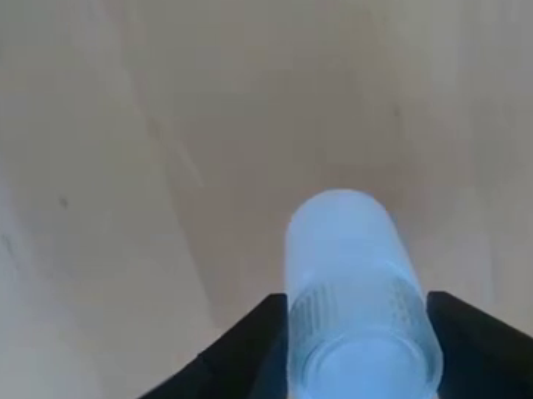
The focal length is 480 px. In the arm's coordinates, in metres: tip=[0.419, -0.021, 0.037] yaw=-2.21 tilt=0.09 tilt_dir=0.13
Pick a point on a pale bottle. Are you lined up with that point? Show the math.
Pale bottle: at (351, 329)
Where the gripper would land: (358, 316)
Gap right in the image ≈ -0.002 m
Gap up in the image ≈ 0.006 m, ignoring height (the point only appears below the landing spot because of the viewpoint)
Image right, in the arm's axes = (cos(yaw), sin(yaw)) = (cos(-2.21), sin(-2.21)) = (-0.597, -0.803)
Image up, in the arm's axes = (-sin(yaw), cos(yaw)) = (0.803, -0.597)
Move = gap right · image right + gap up · image up = -0.002 · (-0.597, -0.803) + 0.006 · (0.803, -0.597) = (0.006, -0.002) m
New position = tip + move = (0.419, -0.021) + (0.006, -0.002) = (0.425, -0.023) m
Length of the move = √(0.006² + (-0.002)²) = 0.006 m
Lined up (within 0.02 m)? 0.006 < 0.02, so yes
